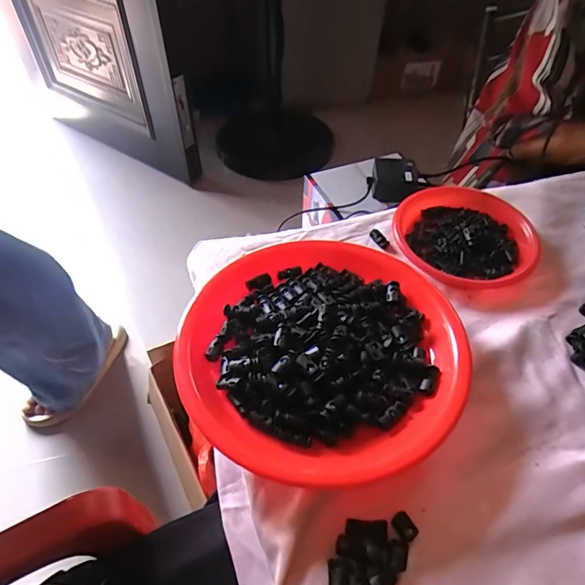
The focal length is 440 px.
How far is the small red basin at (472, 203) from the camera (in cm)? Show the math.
Edges: (394, 238), (539, 238)
Real size ≈ 17.1 cm
Size in pixels = 539 − 394 = 145 px
Depth = focal length × real size / size in pixels = 440 × 17.1 / 145 = 51.9 cm
